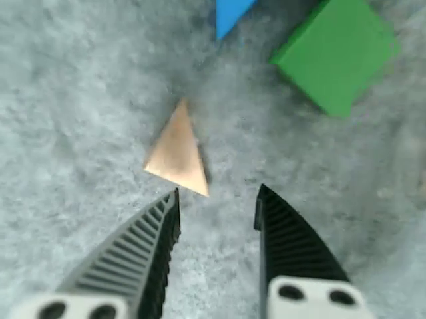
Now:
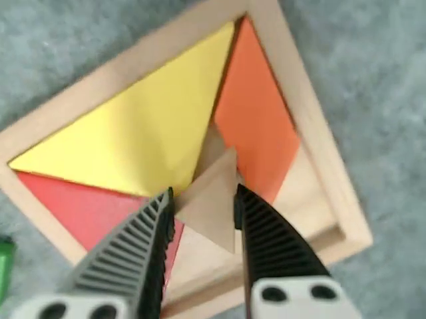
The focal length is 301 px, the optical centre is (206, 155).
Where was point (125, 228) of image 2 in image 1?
on the gripper
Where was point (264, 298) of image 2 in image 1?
on the gripper
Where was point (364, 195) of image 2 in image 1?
out of view
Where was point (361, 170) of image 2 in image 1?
out of view
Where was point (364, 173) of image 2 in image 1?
out of view
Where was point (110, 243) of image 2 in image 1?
on the gripper
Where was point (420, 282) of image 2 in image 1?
out of view
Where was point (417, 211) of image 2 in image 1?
out of view
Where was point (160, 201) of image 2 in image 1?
on the gripper
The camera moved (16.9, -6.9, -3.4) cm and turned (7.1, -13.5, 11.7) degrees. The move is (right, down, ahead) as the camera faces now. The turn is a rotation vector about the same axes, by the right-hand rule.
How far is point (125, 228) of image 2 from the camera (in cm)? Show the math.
Match in image 1: it moves with the camera, so can't triangulate
Depth by eye ≈ 9.8 cm
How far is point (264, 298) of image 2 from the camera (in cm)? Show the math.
Match in image 1: it moves with the camera, so can't triangulate
Depth by eye ≈ 7.4 cm
